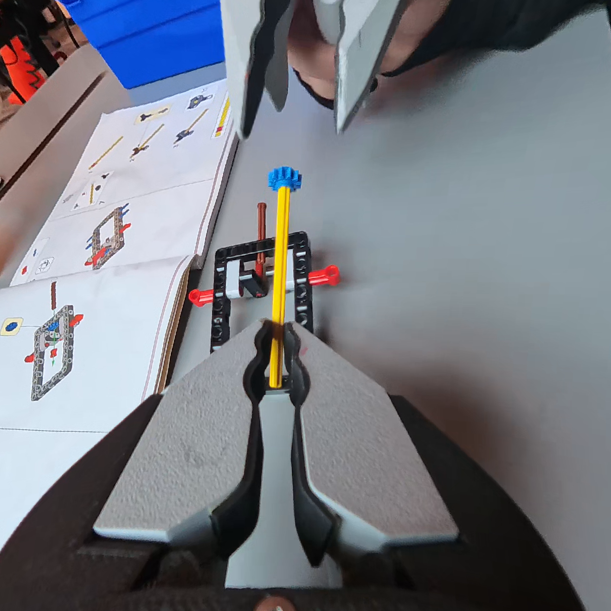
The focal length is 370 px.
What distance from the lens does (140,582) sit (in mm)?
50

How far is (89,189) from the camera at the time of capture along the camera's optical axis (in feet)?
1.225

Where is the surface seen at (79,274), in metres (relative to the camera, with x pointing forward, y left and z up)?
(0.278, 0.173, 0.021)

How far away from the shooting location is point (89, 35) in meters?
0.473

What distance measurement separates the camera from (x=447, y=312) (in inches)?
7.51

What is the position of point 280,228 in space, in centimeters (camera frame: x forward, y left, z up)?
(15.7, 1.1, 2.9)

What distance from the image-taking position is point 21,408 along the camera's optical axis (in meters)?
0.221

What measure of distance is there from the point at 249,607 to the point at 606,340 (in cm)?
17.8

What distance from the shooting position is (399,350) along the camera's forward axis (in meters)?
0.184

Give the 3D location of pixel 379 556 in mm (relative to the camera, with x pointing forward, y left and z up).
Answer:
(57, -12, -42)

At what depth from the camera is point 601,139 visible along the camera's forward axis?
0.771 ft

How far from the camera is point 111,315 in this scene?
0.247 metres

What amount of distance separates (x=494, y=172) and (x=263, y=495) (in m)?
0.222

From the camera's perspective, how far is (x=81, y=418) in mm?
205
